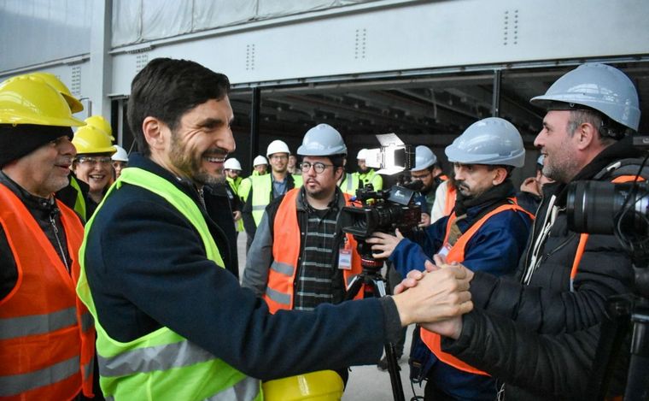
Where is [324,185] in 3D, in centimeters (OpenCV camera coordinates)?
(0, -9, 261)

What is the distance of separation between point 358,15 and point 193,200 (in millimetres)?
4617

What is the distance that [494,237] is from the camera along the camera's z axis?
1780 millimetres

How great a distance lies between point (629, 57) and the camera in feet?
12.2

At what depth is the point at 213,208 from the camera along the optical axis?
135cm

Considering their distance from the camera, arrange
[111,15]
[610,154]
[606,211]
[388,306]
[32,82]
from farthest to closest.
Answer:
1. [111,15]
2. [32,82]
3. [610,154]
4. [388,306]
5. [606,211]

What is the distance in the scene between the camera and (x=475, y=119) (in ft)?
35.2

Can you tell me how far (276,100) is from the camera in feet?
31.0

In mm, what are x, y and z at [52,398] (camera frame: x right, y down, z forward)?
(-904, 659, 1462)

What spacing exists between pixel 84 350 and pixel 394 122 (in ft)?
39.0

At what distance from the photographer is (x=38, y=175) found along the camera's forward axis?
1611 mm

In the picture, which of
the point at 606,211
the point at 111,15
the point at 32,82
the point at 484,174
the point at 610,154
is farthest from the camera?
the point at 111,15

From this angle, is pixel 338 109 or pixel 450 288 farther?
pixel 338 109

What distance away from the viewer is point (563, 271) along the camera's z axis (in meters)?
1.25

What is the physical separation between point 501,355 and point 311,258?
1.47 meters

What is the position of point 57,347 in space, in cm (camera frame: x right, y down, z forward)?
(-90, 49, 148)

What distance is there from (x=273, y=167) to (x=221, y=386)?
15.9 feet

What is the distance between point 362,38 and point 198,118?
4.37 m

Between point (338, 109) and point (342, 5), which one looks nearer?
point (342, 5)

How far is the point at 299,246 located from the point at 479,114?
807 cm

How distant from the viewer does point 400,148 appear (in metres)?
2.24

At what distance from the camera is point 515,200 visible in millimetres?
1995

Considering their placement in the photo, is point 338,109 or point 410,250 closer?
point 410,250
